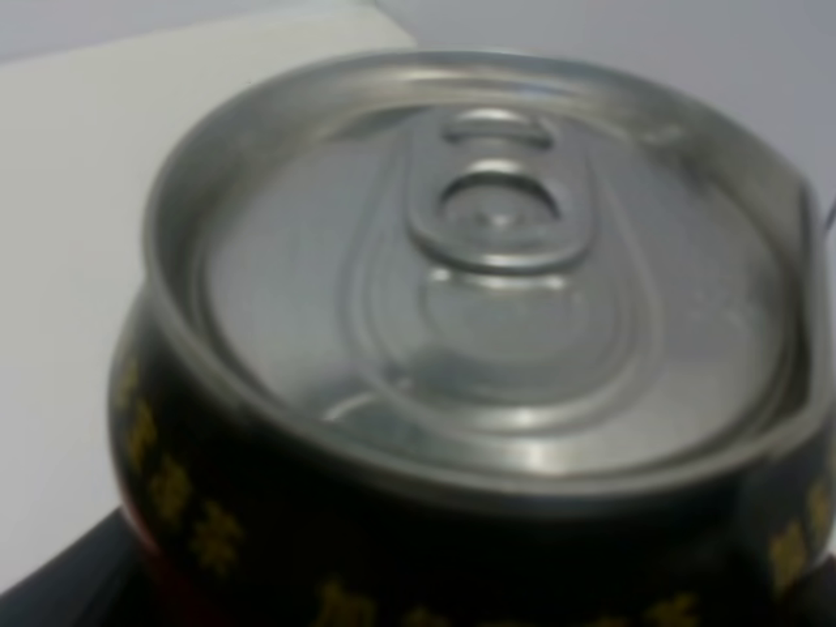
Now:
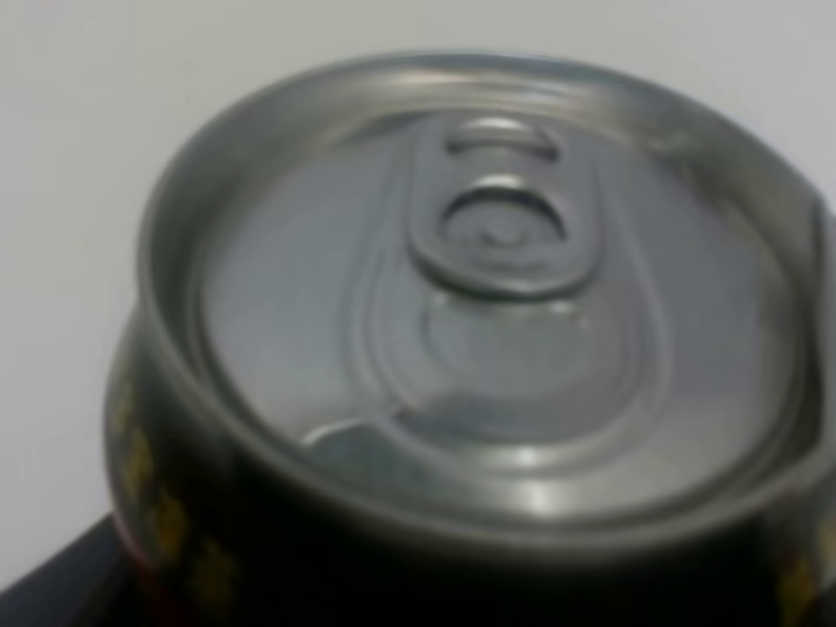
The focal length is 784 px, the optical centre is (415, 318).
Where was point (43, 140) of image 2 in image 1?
[31, 412]
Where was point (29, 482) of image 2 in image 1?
out of view
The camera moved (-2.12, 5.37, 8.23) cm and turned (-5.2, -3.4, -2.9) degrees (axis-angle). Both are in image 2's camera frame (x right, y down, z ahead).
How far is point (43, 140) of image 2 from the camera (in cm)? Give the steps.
Match in image 1: (31, 412)
Lens distortion: small
Without the rotation = (31, 412) rotated by (5.2, 3.4, 2.9) degrees = (87, 321)
Shift in y = 321 - 140 = 181 px
Pixels from centre = 321 - 318 = 3 px
Depth = (focal length * move down - pixels from centre * move ahead) / shift = (784 * 5.37 - 3 * 8.23) / 181 = (4210.08 - 24.69) / 181 = 4185.39 / 181 = 23.1 cm
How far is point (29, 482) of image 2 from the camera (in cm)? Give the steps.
Match in image 1: out of view, so can't triangulate
Depth ~ 16.8 cm
